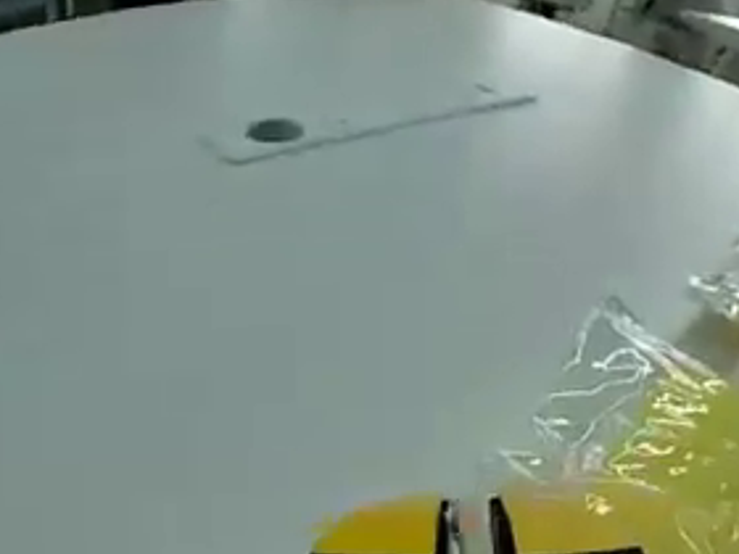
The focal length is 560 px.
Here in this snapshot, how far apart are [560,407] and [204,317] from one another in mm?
139

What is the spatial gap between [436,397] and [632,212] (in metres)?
0.20

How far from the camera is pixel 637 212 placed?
1.007 feet

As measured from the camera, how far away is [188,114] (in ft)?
1.27

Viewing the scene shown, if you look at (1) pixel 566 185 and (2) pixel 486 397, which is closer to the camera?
(2) pixel 486 397

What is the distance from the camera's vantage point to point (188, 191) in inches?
11.70

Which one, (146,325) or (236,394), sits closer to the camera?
(236,394)

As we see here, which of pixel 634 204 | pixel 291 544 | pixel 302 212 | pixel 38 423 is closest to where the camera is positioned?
pixel 291 544

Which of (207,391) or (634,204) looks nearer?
(207,391)

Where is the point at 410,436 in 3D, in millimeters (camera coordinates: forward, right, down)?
(176, 12, 52)

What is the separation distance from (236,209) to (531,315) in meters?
0.16

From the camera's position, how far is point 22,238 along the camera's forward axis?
0.822 ft

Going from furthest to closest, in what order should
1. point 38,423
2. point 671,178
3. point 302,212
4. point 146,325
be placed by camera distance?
1. point 671,178
2. point 302,212
3. point 146,325
4. point 38,423

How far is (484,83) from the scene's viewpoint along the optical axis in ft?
1.63

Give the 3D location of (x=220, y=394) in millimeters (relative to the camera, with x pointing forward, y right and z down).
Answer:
(186, -52, 40)

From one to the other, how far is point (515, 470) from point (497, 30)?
72.6 cm

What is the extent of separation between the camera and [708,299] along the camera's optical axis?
0.24 meters

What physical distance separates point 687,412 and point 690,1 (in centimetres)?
490.3

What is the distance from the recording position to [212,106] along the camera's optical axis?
403mm

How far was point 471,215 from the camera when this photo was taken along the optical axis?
0.29m

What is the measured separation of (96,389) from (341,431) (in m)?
0.09

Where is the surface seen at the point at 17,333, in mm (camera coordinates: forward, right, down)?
(198, -148, 25)

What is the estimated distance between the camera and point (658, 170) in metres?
0.36
